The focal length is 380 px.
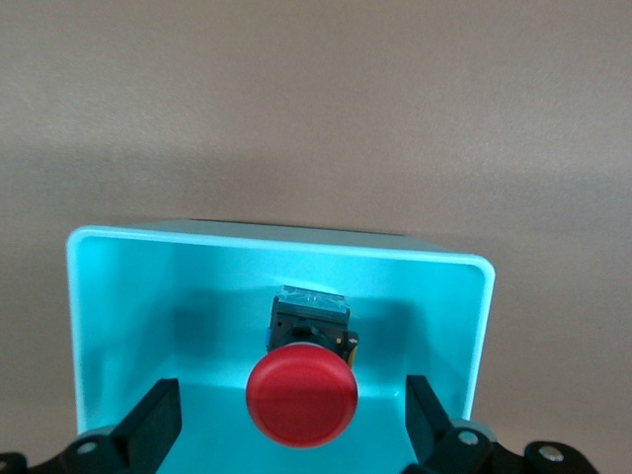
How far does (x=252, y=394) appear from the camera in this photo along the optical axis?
125mm

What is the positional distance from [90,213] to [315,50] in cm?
13.8

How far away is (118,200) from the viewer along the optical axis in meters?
0.191

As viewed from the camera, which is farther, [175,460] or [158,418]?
[175,460]

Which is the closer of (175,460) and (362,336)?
(175,460)

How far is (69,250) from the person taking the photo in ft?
0.400

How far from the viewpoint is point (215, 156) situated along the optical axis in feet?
0.614

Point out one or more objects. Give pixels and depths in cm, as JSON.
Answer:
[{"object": "red button", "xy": [301, 398], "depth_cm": 12.5}, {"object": "cyan bin", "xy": [277, 238], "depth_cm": 13.4}]

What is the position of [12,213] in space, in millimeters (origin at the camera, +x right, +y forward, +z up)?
(-156, 193, 14)

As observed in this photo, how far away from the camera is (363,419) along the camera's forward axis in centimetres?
19.5

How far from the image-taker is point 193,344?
206mm

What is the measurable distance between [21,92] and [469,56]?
0.701 feet

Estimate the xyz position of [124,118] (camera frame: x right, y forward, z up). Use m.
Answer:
(-0.094, 0.184, 0.060)

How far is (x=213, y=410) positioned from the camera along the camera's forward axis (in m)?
0.192

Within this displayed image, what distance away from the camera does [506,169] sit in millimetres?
188

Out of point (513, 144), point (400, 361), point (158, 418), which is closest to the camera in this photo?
point (158, 418)

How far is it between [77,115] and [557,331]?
26.9 centimetres

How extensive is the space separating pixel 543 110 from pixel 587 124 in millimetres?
23
